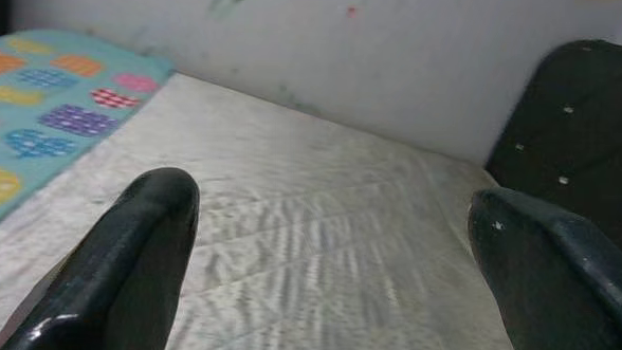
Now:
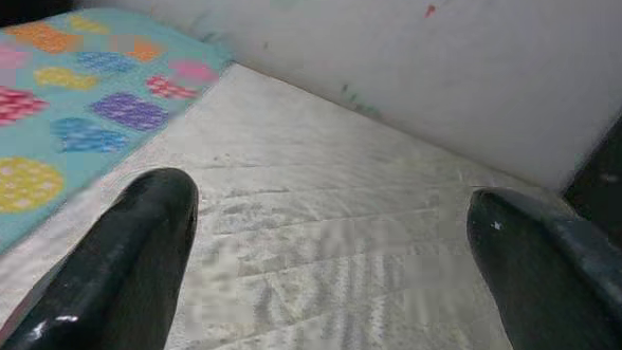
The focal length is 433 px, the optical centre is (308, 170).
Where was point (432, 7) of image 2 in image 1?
[351, 9]
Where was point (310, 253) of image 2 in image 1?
[252, 226]
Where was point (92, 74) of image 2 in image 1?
[37, 90]
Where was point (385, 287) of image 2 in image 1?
[321, 247]
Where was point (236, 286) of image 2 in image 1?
hidden
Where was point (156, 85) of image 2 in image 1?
[100, 96]
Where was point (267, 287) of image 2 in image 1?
[214, 254]
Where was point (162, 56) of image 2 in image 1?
[104, 71]
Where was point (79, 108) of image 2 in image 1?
[28, 120]
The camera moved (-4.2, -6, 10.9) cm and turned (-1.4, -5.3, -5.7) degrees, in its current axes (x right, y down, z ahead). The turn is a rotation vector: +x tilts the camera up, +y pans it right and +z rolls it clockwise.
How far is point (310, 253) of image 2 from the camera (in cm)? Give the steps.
Match in image 1: (252, 226)
Lens distortion: small
Corrected for the turn = (252, 226) rotated by (1.4, 5.3, 5.7) degrees = (288, 211)
Shift in y = 211 - 253 = -42 px
Pixels from centre = 211 - 170 = 41 px
Depth = (focal length * move down - pixels from centre * move ahead) / shift = (433 * (-6) - 41 * 10.9) / (-42) = (-2598 - 446.9) / (-42) = -3044.9 / (-42) = 72.5 cm
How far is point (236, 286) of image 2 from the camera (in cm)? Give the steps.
Match in image 1: hidden, so can't triangulate
Depth: about 60.0 cm
